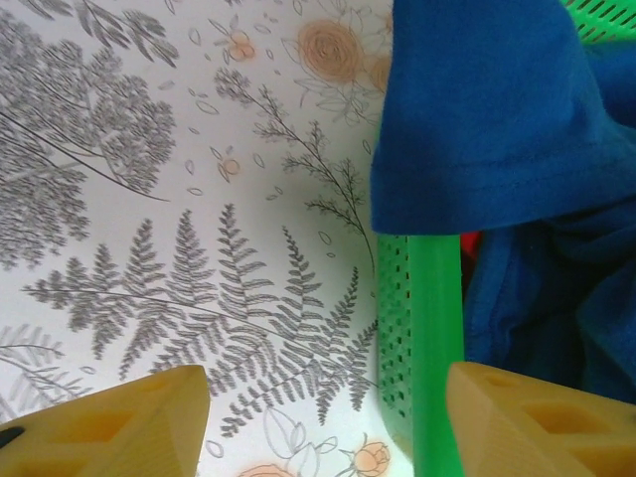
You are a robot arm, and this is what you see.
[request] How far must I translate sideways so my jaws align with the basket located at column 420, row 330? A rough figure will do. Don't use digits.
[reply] twenty-seven millimetres right
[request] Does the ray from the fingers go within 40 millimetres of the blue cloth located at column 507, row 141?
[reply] no
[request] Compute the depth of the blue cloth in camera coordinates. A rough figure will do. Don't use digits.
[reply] one hundred nine millimetres
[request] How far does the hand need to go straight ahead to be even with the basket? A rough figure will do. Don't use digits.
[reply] twenty millimetres
